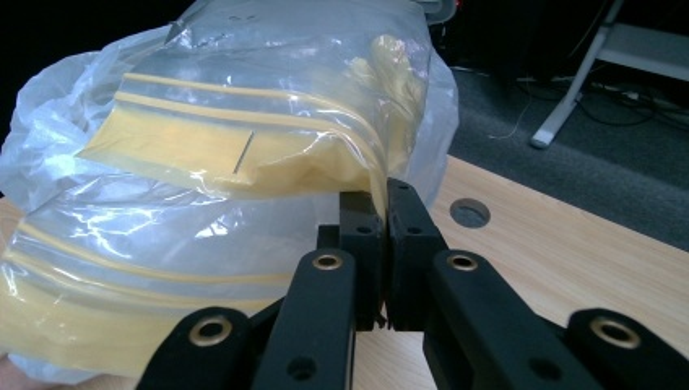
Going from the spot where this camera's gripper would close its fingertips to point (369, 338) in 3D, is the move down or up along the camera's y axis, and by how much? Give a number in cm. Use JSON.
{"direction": "down", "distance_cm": 13.5}

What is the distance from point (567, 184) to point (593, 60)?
564 mm

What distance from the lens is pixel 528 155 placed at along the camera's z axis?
1407 mm

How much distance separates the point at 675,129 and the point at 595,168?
0.49 m

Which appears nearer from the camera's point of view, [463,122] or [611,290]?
[611,290]

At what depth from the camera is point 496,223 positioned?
433mm

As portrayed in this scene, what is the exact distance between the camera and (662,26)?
133.6cm

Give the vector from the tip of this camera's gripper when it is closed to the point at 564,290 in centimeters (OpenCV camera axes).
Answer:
(22.5, 9.4, 25.9)

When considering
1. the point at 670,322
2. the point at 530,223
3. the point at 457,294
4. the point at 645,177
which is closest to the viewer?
the point at 457,294

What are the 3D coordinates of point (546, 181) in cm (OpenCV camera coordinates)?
(75.6, -5.1, 130.9)

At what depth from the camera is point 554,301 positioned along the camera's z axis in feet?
1.19

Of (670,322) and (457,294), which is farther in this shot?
(670,322)

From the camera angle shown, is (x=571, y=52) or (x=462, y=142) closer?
(x=462, y=142)

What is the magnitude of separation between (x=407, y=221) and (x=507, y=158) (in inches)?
57.90

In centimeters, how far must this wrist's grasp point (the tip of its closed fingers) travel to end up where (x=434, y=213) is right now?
35.3

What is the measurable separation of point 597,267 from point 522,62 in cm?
133.9

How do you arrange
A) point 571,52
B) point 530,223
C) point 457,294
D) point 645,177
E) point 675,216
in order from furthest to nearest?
point 571,52 → point 645,177 → point 675,216 → point 530,223 → point 457,294

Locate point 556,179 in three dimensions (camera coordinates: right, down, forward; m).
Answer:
(0.794, -0.057, 1.311)

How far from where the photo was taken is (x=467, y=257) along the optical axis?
73mm

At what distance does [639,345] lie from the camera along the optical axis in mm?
51

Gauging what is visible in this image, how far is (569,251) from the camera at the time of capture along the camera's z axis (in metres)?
0.40

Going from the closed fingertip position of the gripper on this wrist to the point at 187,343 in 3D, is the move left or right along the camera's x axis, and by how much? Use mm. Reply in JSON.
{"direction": "left", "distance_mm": 33}

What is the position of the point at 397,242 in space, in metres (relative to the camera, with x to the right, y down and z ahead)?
(0.012, 0.011, 0.079)

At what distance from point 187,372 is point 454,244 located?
1.308 feet

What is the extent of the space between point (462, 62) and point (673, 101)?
0.94 meters

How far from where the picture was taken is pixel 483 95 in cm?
170.0

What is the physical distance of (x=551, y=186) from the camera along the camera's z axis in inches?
50.86
